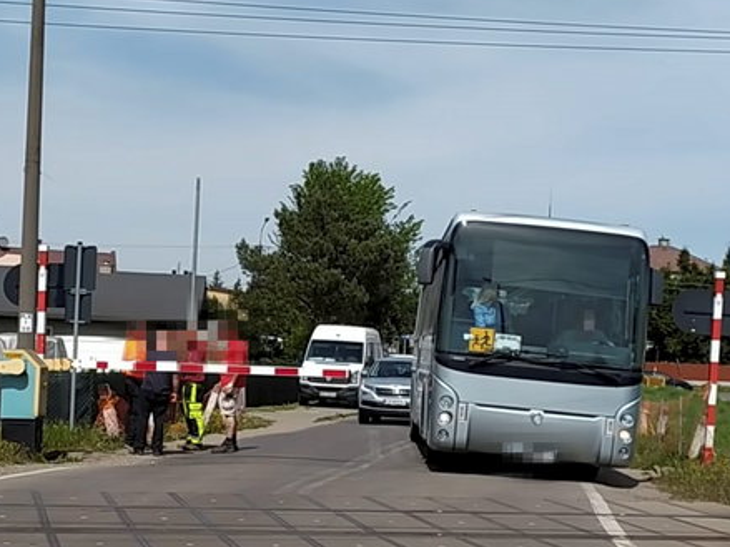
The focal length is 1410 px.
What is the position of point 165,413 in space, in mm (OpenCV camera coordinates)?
(-2738, 1918, 19385)

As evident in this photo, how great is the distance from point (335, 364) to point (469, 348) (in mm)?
30750

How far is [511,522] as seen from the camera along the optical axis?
40.9 feet

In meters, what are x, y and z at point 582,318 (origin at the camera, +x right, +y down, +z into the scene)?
(2.51, 0.52, 16.20)

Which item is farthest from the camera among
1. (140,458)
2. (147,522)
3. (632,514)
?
(140,458)

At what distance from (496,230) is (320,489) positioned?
12.7ft

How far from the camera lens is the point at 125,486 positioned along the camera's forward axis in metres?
13.7

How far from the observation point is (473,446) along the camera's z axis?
16359 millimetres

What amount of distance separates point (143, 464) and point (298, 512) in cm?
513

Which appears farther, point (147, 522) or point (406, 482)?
point (406, 482)

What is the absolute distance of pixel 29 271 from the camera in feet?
59.9

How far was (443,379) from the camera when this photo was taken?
53.3 ft

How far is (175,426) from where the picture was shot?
24.9m

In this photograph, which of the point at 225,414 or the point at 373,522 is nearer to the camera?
the point at 373,522

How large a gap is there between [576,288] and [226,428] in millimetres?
6365

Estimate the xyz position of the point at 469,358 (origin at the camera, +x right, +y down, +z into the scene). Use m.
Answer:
(1.20, 0.97, 16.15)

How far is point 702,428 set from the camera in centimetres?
1998

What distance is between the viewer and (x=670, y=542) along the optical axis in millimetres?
11820

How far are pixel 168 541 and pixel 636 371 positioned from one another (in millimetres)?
7551

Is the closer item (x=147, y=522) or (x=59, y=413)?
(x=147, y=522)

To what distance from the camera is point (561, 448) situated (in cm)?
1627

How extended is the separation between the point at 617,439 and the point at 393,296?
57056 mm

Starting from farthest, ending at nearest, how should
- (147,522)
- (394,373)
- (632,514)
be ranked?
(394,373)
(632,514)
(147,522)
